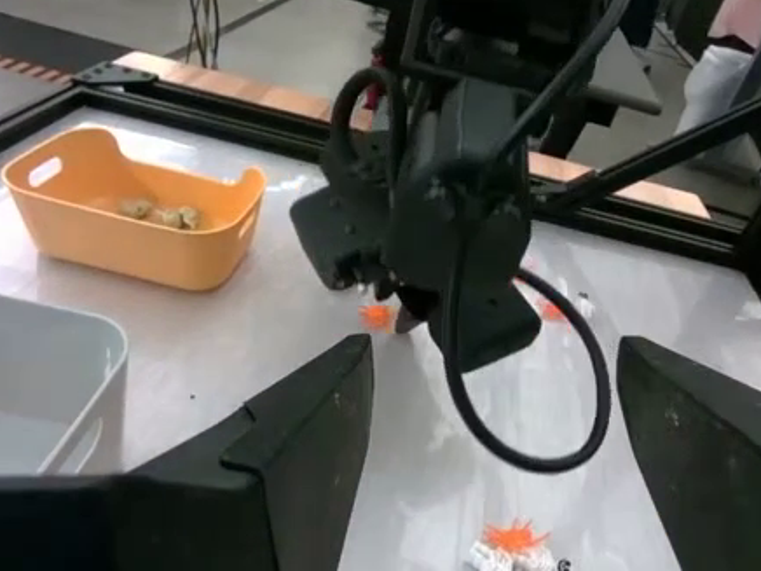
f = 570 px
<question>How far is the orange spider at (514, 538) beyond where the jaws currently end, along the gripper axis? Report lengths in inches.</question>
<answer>5.4</answer>
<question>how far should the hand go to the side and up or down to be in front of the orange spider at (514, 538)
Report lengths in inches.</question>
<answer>1.0 to the right / 7.3 down</answer>
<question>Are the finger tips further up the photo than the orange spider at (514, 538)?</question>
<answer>yes</answer>
